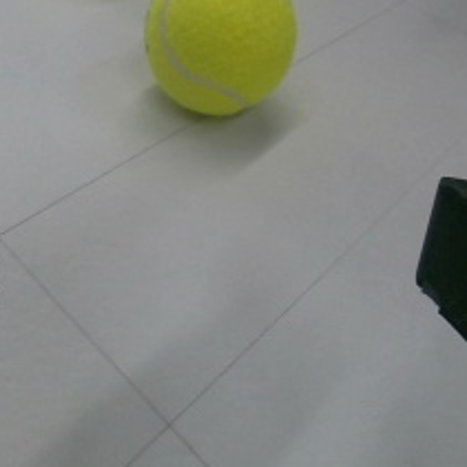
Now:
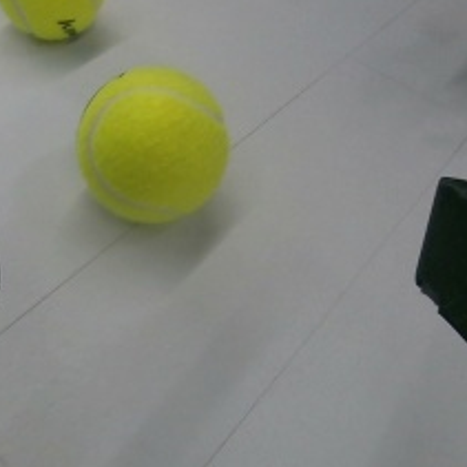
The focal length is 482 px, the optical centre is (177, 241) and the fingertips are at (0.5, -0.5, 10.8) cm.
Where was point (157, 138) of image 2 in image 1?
[233, 6]
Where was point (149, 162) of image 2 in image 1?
[223, 30]
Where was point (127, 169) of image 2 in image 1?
[200, 38]
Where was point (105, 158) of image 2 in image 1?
[178, 27]
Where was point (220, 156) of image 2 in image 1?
[291, 38]
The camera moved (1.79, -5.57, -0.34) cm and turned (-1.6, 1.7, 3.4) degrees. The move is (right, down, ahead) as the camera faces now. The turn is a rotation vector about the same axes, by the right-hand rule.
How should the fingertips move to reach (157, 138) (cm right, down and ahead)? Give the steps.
Match in image 1: (233, 6)
Lens distortion: small
With the camera's turn undone = (233, 6) rotated by (1.6, -1.7, -3.4) degrees = (205, -13)
Shift in y = -13 - 138 = -151 px
Pixels from centre = -13 - 241 = -254 px
Depth = (focal length · move down - pixels from centre · move ahead) / shift = (482 · (-5.57) - (-254) · (-0.34)) / (-151) = (-2684.74 - 86.36) / (-151) = -2771.1 / (-151) = 18.4 cm
Right of the camera = (x - centre x) · depth / focal length = (157 - 177) · 18.4 / 482 = -0.8 cm
Down from the camera = (y - centre y) · depth / focal length = (138 - 241) · 18.4 / 482 = -3.9 cm
Offset = (right, down, depth) - fingertips = (-0.8, -3.9, 18.4) - (0.5, -0.5, 10.8) = (-1.3, -3.4, 7.6) cm
Between the fingers? no
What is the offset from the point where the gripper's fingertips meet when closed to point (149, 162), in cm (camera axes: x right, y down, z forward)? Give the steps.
Match in image 1: (223, 30)
Lens distortion: small
With the camera's turn undone = (223, 30) rotated by (1.6, -1.7, -3.4) degrees = (196, 12)
Shift in y = 12 - 162 = -150 px
Pixels from centre = 12 - 241 = -229 px
Depth = (focal length · move down - pixels from centre · move ahead) / shift = (482 · (-5.57) - (-229) · (-0.34)) / (-150) = (-2684.74 - 77.86) / (-150) = -2762.6 / (-150) = 18.4 cm
Right of the camera = (x - centre x) · depth / focal length = (149 - 177) · 18.4 / 482 = -1.1 cm
Down from the camera = (y - centre y) · depth / focal length = (162 - 241) · 18.4 / 482 = -3.0 cm
Offset = (right, down, depth) - fingertips = (-1.1, -3.0, 18.4) - (0.5, -0.5, 10.8) = (-1.6, -2.5, 7.6) cm
Between the fingers? no
